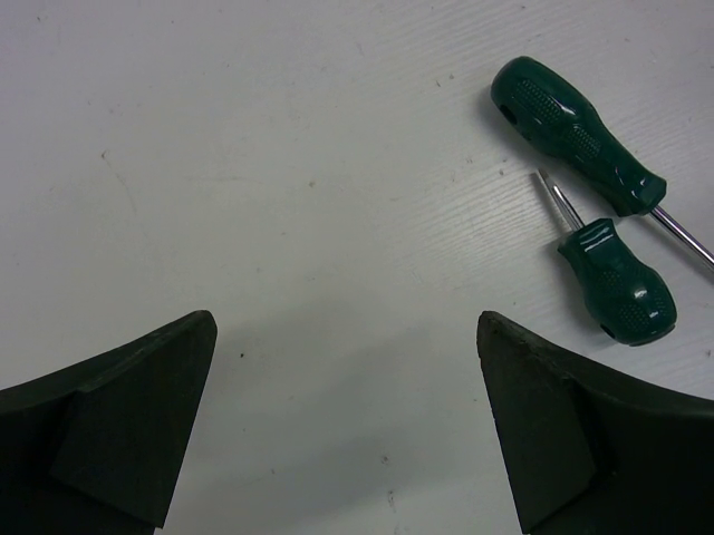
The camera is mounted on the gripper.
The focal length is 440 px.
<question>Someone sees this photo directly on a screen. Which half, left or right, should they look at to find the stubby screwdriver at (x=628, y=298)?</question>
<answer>Right.</answer>
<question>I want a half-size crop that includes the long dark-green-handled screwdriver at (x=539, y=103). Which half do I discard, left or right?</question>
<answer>Left.</answer>
